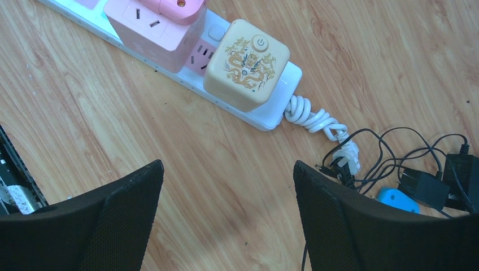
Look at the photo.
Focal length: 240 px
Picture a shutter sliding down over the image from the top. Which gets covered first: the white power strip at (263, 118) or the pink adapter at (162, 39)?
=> The pink adapter.
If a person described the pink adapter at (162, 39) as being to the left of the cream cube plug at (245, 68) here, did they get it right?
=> Yes.
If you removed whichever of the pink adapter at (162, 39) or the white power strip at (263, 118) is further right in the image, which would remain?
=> The pink adapter.
